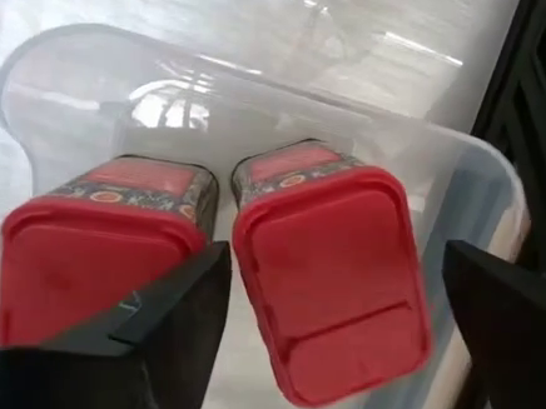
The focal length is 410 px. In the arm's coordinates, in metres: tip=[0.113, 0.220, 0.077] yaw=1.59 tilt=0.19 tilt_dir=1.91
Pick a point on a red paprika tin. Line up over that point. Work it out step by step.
Red paprika tin: at (323, 233)
Where the gripper would land: (347, 262)
Offset right in the image: about -0.007 m
Offset up in the image: about 0.009 m
Image right, in the arm's axes = (cos(yaw), sin(yaw)) = (cos(1.59), sin(1.59)) = (-0.019, 1.000)
Image up, in the arm's axes = (-sin(yaw), cos(yaw)) = (-1.000, -0.019)
Move = offset right * image right + offset up * image up = -0.007 * (-0.019, 1.000) + 0.009 * (-1.000, -0.019) = (-0.009, -0.007) m
Target = tip + move = (0.113, 0.220) + (-0.009, -0.007) = (0.104, 0.213) m
Distance to move = sqrt((-0.009)^2 + (-0.007)^2) = 0.011 m
Lined up already (within 0.02 m)? 0.011 < 0.02, so yes
